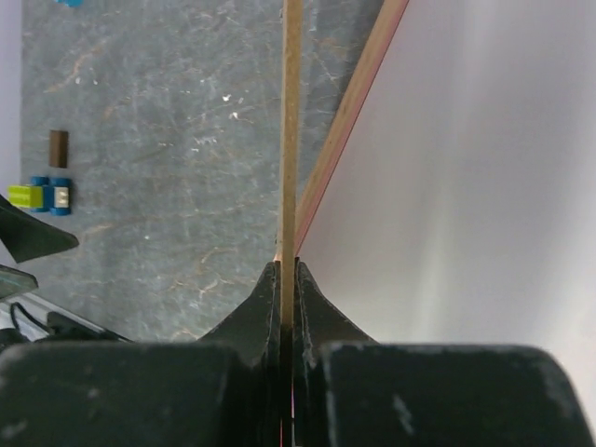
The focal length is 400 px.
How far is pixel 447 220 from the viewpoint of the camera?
13.88 inches

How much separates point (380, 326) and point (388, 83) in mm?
230

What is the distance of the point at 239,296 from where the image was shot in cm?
47.9

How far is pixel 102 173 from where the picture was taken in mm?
607

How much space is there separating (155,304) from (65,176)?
28.7 centimetres

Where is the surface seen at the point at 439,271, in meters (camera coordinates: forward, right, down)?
(0.358, 0.125, 0.043)

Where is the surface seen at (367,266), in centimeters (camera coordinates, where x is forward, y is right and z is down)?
(39.4, 6.7, 4.2)

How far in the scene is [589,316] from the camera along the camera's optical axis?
30.3 cm

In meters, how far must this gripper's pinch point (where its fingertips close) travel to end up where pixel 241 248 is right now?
0.331

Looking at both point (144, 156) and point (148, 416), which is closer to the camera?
point (148, 416)

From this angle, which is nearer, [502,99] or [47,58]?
[502,99]

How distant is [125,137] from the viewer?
575 mm

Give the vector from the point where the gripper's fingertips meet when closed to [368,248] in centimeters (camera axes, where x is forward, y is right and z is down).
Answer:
(24.3, 7.2, 0.7)

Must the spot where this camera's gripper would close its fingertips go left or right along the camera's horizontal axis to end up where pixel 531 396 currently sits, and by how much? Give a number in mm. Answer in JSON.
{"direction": "right", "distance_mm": 22}

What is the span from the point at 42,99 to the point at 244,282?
51.9cm

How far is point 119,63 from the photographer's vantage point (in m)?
0.572

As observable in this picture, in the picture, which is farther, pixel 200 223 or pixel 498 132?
pixel 200 223

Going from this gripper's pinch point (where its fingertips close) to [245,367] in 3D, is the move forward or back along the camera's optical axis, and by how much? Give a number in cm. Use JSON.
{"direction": "back", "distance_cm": 10.8}

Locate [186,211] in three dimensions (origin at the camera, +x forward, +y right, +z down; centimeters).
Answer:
(51.9, -14.4, -1.5)

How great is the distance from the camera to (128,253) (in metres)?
0.586

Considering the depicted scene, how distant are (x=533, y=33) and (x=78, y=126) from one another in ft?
2.037

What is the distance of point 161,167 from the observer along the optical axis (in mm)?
538

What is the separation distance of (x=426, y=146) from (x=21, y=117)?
73.2cm

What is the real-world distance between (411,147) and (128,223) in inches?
16.41

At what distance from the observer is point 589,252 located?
302mm

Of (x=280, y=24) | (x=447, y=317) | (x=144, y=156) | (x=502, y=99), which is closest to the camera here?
(x=502, y=99)

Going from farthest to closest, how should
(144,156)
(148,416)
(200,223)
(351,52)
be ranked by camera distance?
(144,156) → (200,223) → (351,52) → (148,416)
